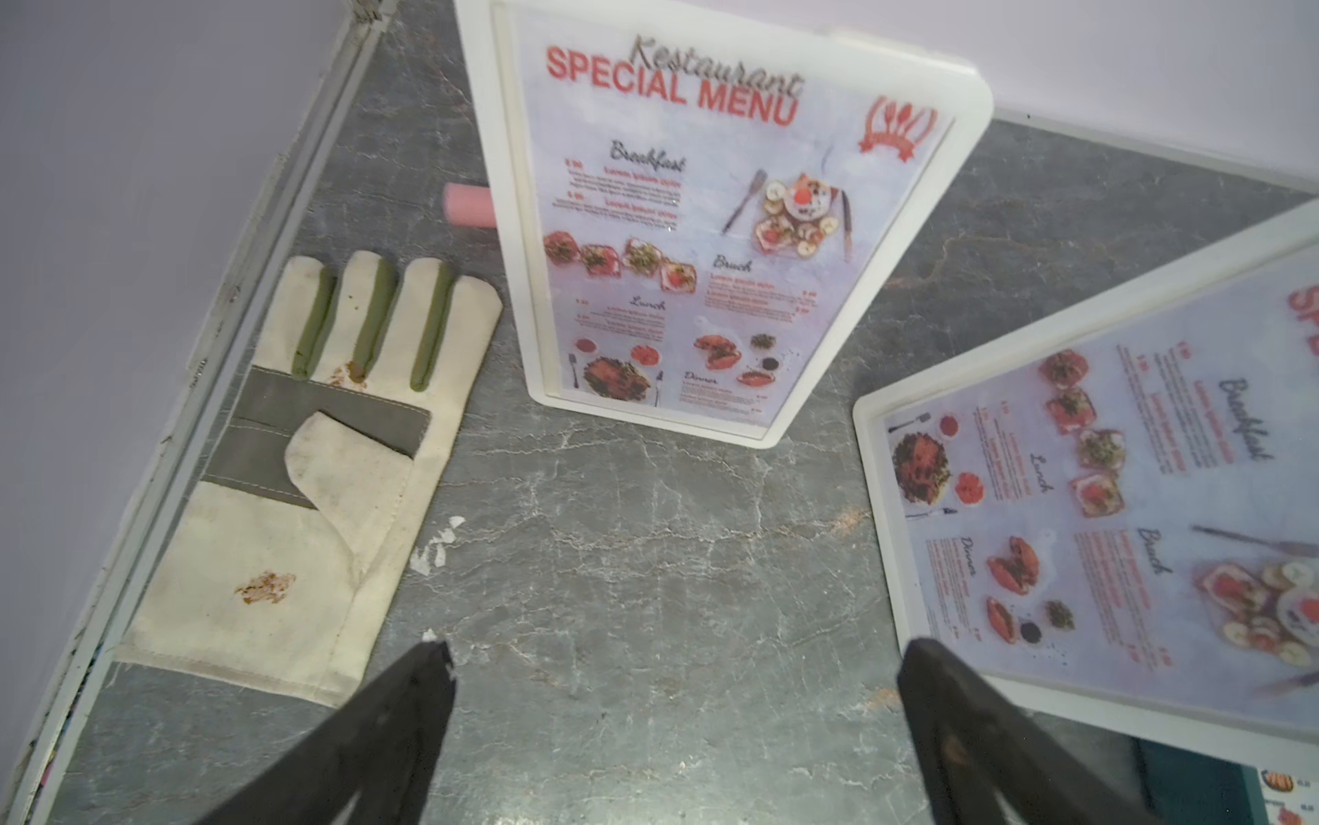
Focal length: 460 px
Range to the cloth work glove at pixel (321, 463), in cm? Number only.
28.7
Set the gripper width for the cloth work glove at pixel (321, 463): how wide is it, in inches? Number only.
5.4
